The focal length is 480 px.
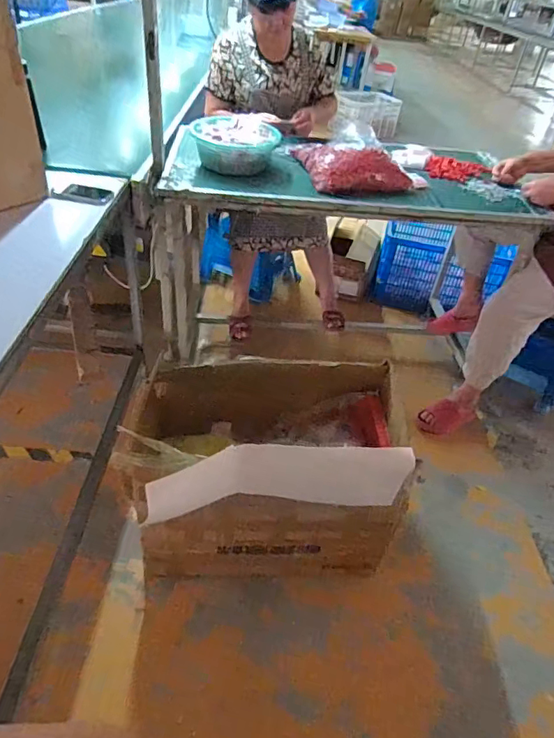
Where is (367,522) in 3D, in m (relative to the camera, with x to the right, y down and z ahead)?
(0.223, 0.380, 1.198)

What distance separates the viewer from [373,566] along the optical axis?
127.2cm

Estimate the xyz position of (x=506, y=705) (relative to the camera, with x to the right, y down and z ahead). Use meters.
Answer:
(0.562, 0.823, 1.186)

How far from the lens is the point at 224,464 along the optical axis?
35.44 inches

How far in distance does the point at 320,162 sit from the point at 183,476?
1120 millimetres

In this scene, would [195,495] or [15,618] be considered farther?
[15,618]

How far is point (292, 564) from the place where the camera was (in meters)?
1.34

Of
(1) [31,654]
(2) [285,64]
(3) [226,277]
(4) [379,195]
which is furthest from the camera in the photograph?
(3) [226,277]

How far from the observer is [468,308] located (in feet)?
6.71

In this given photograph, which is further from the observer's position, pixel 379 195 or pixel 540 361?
pixel 540 361

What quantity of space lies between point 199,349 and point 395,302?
1039 millimetres

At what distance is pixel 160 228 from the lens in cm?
171.8

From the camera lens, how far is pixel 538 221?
1.57 meters

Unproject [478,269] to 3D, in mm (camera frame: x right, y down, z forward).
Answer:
(820, -404, 1968)

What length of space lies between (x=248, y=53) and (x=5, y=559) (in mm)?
1880

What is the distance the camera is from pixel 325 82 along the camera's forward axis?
6.467 ft

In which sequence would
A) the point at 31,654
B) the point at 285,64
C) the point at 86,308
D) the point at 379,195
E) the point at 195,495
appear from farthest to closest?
the point at 86,308 > the point at 285,64 > the point at 379,195 > the point at 31,654 > the point at 195,495

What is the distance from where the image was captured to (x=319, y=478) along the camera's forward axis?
1010mm

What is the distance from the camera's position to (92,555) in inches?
51.05

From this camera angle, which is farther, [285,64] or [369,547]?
[285,64]

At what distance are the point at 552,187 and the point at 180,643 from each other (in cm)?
169.4

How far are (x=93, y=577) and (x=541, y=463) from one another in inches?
64.05

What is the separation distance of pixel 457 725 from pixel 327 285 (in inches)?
62.57
